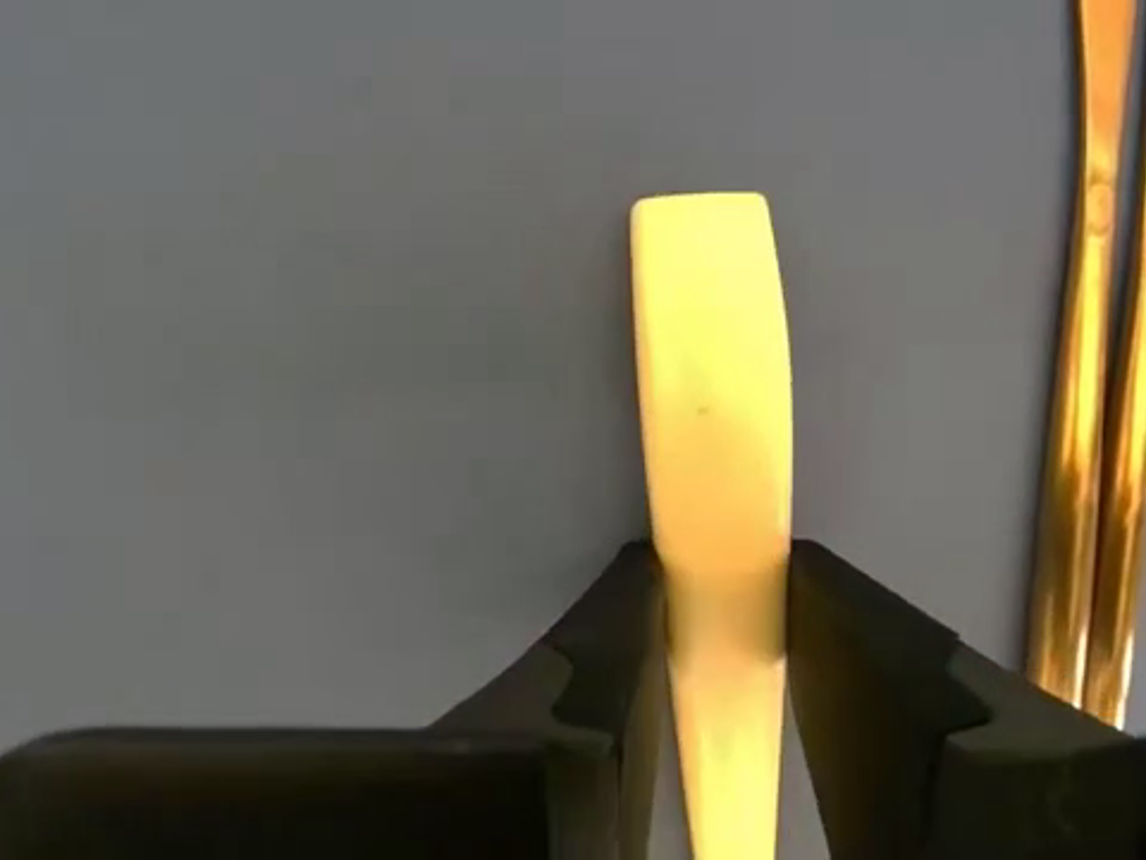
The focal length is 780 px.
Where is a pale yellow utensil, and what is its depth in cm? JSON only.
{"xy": [712, 330], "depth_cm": 9.7}
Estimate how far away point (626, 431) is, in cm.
10.9
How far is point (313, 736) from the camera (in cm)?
3.5
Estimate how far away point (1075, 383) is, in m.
0.121
